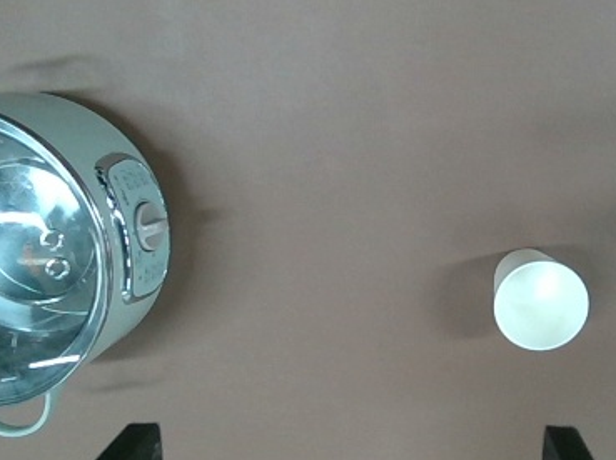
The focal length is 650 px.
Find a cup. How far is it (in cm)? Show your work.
Position in the image: (541, 297)
Edges: (494, 300), (588, 300)
Span in the image = 588 - 494 = 94 px
Physical span: about 7.4 cm
Distance = focal length * physical span / span in the image = 650 * 7.4 / 94 = 51.2 cm
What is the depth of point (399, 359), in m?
0.632
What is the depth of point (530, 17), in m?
0.565
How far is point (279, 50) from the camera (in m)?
0.578
